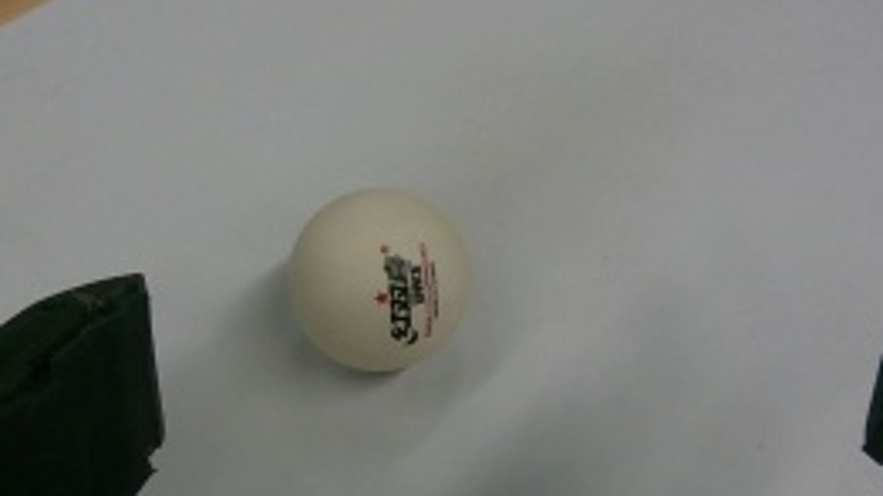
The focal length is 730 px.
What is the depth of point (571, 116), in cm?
21.5
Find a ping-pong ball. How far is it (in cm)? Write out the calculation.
Pixel: (382, 278)
Edge pixels: (313, 215), (439, 342)
Size in pixels = sqrt((439 - 313)^2 + (342 - 215)^2) = 179 px
Physical size: about 3.7 cm
Distance from the camera = focal length * physical size / size in pixels = 730 * 3.7 / 179 = 15.1 cm
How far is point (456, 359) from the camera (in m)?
0.18
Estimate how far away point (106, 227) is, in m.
0.19
